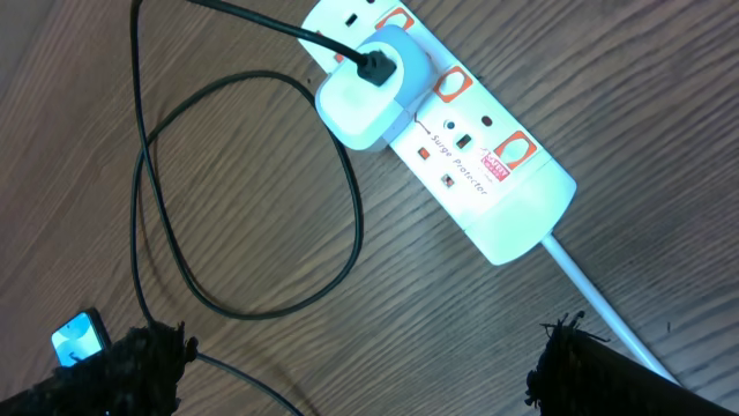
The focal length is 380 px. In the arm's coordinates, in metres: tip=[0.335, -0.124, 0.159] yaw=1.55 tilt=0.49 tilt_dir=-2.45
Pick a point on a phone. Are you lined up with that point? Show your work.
Phone: pixel (81, 340)
Where the gripper would land: (450, 243)
Offset right in the image ≈ -0.372 m
Offset up in the image ≈ -0.124 m
Image right, in the arm's axes = (cos(yaw), sin(yaw)) = (cos(1.55), sin(1.55)) = (0.021, 1.000)
Image up, in the arm's axes = (-sin(yaw), cos(yaw)) = (-1.000, 0.021)
Move = offset right * image right + offset up * image up = -0.372 * (0.021, 1.000) + (-0.124) * (-1.000, 0.021) = (0.116, -0.375) m
Target = tip + move = (0.335, -0.124) + (0.116, -0.375) = (0.451, -0.499) m
Distance to move = sqrt(0.116^2 + (-0.375)^2) = 0.393 m
Lined up (within 0.02 m)? 0.393 >= 0.02, so no
